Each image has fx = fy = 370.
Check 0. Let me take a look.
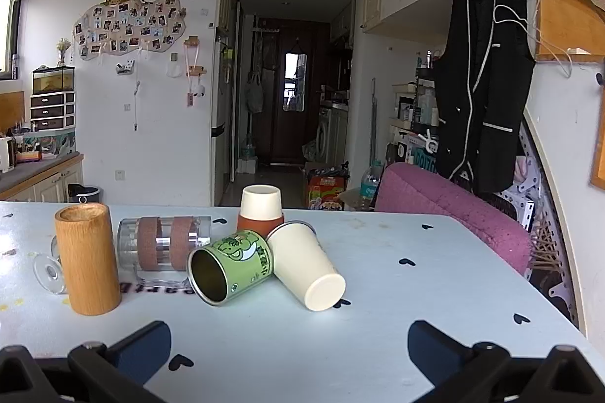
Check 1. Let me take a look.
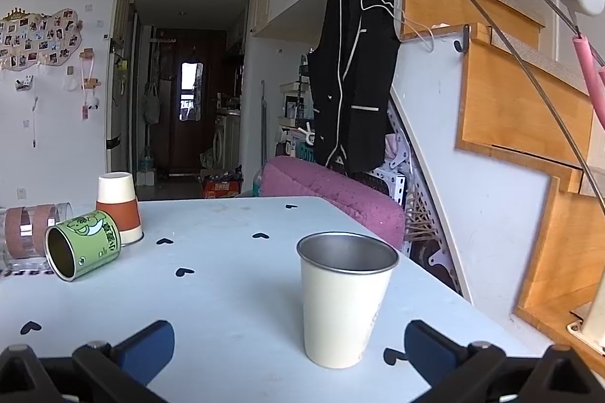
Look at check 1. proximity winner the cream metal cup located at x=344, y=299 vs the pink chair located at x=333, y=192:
The cream metal cup
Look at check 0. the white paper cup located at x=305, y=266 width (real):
6.5 centimetres
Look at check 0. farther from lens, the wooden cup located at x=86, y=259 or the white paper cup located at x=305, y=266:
The white paper cup
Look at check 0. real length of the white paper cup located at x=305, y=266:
12.4 centimetres
